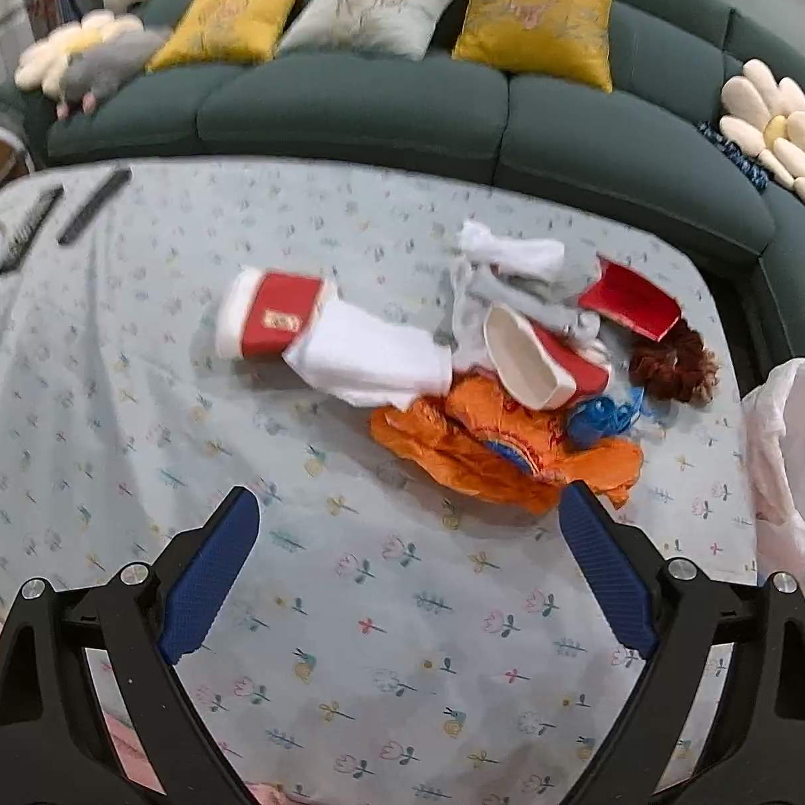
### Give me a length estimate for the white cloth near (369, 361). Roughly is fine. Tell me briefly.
I'd put the white cloth near (369, 361) at 103 mm.

